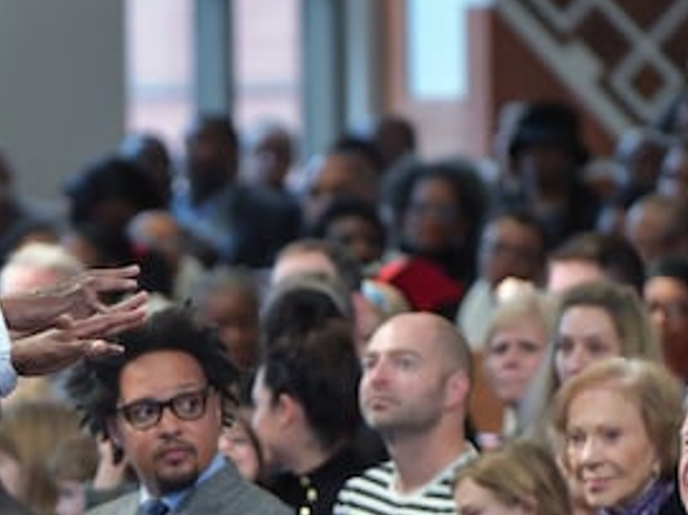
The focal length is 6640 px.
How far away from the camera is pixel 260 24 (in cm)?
3233

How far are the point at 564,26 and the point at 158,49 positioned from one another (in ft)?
7.91

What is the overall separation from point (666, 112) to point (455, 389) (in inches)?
614

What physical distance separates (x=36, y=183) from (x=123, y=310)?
1911 cm

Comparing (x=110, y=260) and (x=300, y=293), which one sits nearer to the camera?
(x=300, y=293)

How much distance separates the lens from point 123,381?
35.8 ft

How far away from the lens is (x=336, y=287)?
14746mm

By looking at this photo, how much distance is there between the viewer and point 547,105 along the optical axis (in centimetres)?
2621

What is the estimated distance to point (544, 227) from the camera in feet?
70.2

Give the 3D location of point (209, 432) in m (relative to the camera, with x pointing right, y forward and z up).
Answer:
(-0.22, 10.90, -0.29)

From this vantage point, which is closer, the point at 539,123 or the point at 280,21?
the point at 539,123

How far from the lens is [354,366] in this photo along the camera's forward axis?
1299cm

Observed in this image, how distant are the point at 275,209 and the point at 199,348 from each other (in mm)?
12935

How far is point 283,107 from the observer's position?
32.3m

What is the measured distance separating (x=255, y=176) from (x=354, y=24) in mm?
5424

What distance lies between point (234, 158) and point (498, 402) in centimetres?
905

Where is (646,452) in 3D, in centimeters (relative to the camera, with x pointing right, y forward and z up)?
(52, 1141, -34)

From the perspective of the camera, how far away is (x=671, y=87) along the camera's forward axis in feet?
101

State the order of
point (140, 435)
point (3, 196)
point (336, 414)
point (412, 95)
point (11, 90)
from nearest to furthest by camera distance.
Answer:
1. point (140, 435)
2. point (336, 414)
3. point (3, 196)
4. point (11, 90)
5. point (412, 95)

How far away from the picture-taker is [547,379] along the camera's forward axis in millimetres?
14510

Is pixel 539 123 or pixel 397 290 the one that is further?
pixel 539 123

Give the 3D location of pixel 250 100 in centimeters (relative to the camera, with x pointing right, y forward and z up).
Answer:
(-46, 3236, 77)

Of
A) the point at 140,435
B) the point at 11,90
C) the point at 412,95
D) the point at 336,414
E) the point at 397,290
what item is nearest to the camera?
the point at 140,435
